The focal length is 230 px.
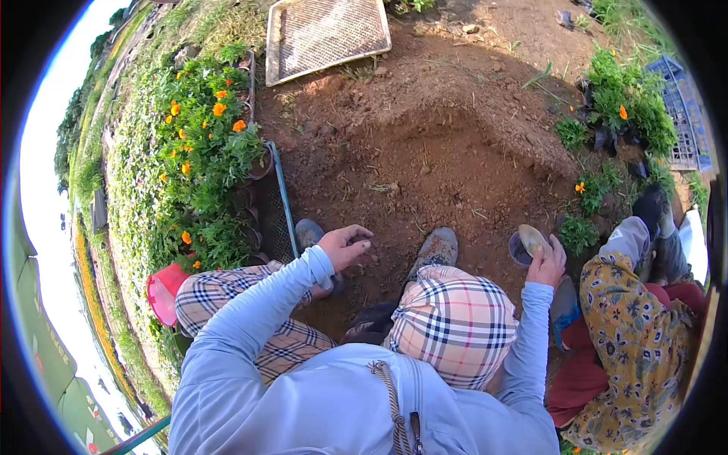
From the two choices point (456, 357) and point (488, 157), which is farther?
point (488, 157)

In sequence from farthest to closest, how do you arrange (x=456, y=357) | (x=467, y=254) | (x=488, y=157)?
(x=467, y=254)
(x=488, y=157)
(x=456, y=357)

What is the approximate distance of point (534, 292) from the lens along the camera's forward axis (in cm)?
35.2

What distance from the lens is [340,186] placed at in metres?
0.639

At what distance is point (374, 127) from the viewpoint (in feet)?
1.706

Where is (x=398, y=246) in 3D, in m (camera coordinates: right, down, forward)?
(0.083, 0.036, 0.634)

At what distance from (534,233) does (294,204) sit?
2.137 feet

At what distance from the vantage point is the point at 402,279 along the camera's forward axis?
2.113 ft

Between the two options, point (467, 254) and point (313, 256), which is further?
point (467, 254)

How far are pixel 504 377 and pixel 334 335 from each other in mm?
576

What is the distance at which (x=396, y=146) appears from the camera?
0.544 m

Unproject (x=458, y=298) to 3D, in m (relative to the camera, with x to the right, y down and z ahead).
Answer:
(0.088, 0.064, 0.211)

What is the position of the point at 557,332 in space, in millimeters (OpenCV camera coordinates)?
(582, 305, 495)

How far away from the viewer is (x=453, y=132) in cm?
46.7

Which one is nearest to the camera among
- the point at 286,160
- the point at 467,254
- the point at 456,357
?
the point at 456,357

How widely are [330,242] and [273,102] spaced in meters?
0.605

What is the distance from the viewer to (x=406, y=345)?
238 millimetres

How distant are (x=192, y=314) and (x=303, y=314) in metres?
0.474

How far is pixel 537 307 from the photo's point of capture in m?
0.342

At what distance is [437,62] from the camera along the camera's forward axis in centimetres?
46.1

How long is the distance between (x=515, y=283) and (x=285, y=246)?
27.54 inches

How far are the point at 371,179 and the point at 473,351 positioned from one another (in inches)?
20.26
